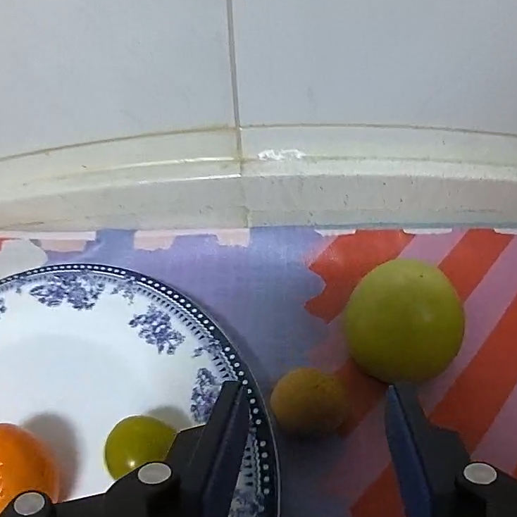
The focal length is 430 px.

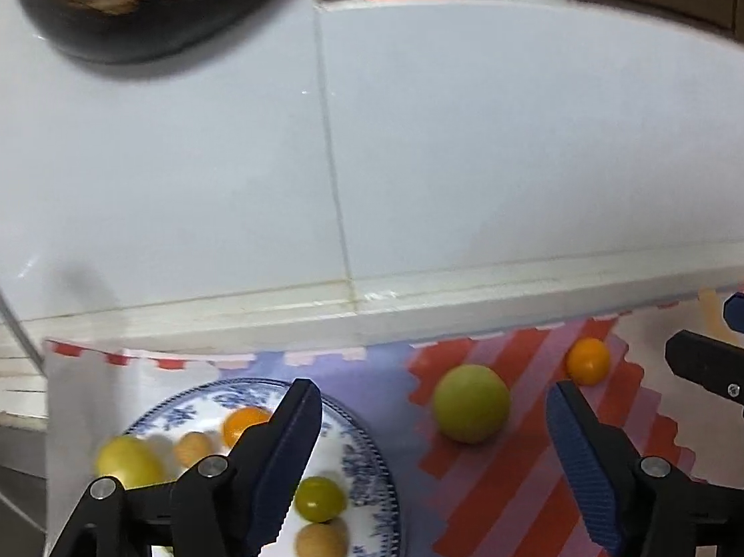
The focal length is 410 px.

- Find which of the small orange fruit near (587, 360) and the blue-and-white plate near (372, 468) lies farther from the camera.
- The small orange fruit
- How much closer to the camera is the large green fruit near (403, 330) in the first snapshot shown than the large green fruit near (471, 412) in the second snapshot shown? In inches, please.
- 3.1 inches
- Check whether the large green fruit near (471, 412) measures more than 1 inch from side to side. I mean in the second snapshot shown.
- Yes
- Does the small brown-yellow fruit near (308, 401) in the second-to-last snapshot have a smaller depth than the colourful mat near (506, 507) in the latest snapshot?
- Yes
